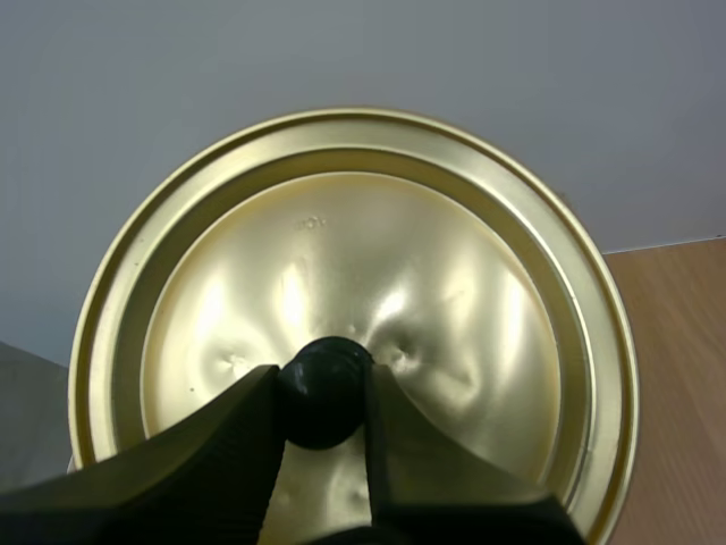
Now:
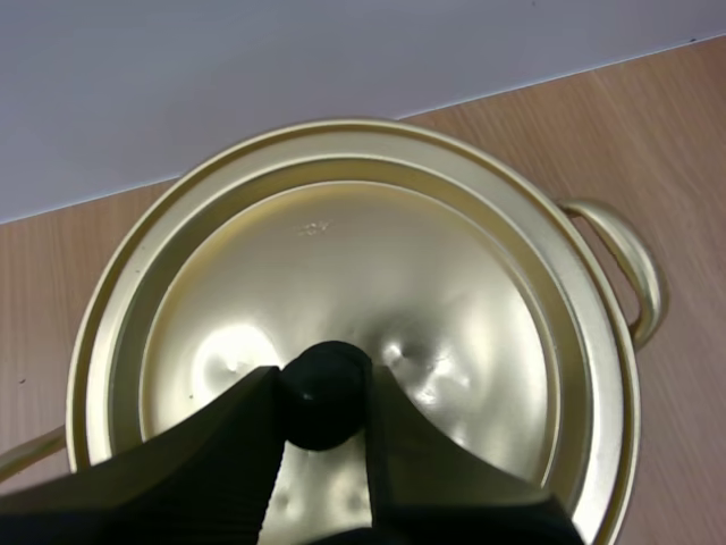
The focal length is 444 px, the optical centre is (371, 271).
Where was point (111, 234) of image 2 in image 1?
hidden
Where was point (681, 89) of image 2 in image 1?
[709, 270]
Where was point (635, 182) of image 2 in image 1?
[668, 336]
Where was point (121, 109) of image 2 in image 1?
hidden
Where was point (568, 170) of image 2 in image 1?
hidden
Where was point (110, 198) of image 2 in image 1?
hidden
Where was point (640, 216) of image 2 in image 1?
[671, 363]
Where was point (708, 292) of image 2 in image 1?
out of view
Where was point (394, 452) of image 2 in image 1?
on the gripper
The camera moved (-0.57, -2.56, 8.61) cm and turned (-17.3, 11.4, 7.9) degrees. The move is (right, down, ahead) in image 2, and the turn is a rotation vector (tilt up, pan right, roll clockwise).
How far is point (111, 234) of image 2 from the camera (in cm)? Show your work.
Match in image 1: hidden, so can't triangulate
Depth ~ 23.6 cm
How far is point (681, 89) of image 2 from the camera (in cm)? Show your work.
Match in image 1: (709, 270)
Lens distortion: small
Without the rotation = (709, 270) rotated by (17.3, -11.4, -7.9) degrees = (589, 101)
Disparity in x = 589 - 681 = -92 px
Pixels from centre = 589 - 371 = 218 px
Depth = (focal length * move right - pixels from centre * move ahead) / disparity = (444 * (-0.57) - 218 * 8.61) / (-92) = (-253.08 - 1876.98) / (-92) = -2130.06 / (-92) = 23.2 cm
